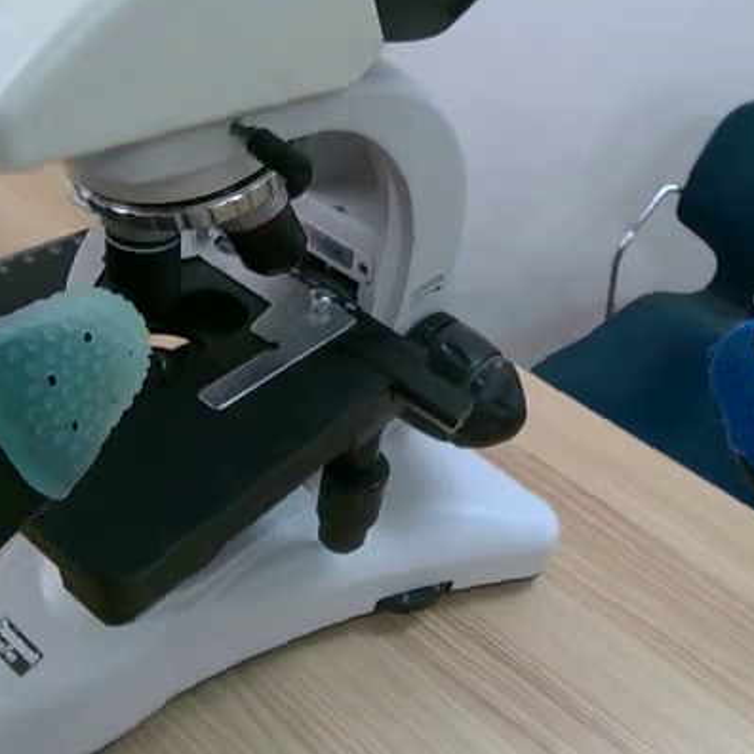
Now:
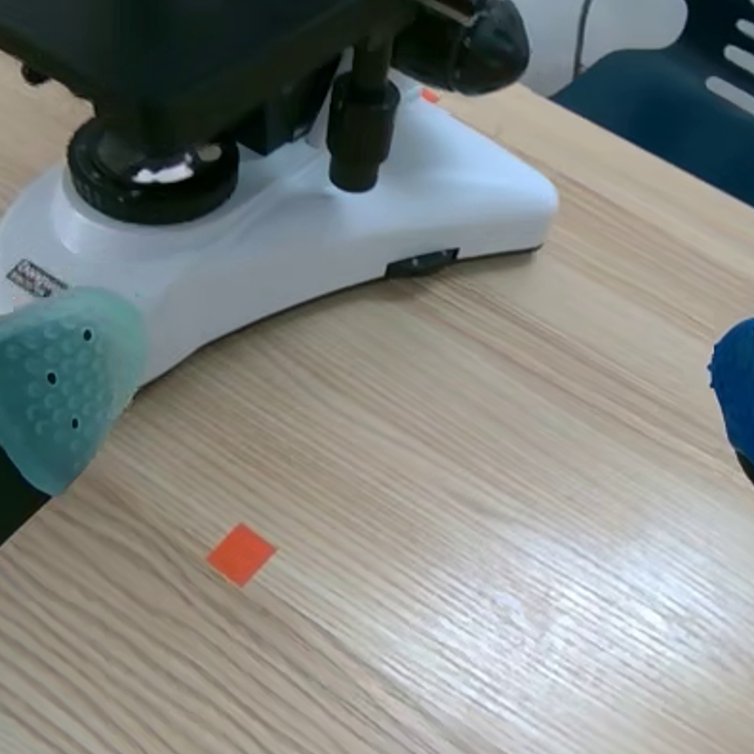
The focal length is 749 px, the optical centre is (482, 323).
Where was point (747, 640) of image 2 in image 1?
out of view
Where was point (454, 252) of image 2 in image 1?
[447, 585]
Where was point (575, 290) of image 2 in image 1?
[573, 622]
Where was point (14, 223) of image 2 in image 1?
[3, 576]
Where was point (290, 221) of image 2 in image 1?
[275, 575]
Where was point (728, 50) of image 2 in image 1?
out of view
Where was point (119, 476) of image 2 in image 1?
out of view
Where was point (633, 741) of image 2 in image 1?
out of view
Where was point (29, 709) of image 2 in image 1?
out of view
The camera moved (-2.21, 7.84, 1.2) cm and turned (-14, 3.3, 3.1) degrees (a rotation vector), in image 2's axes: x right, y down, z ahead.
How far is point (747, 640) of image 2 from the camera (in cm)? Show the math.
Match in image 1: out of view, so can't triangulate
Depth ~ 32.2 cm
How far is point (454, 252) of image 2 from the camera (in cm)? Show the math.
Match in image 1: (447, 585)
Lens distortion: small
Corrected for the turn = (447, 585) rotated by (14, -3.3, -3.1) degrees = (415, 395)
Shift in y = 395 - 252 = 143 px
Pixels from centre = 395 - 323 = 72 px
Depth = (focal length * move down - pixels from centre * move ahead) / shift = (749 * 7.84 - 72 * 1.2) / 143 = (5872.16 - 86.4) / 143 = 5785.76 / 143 = 40.5 cm
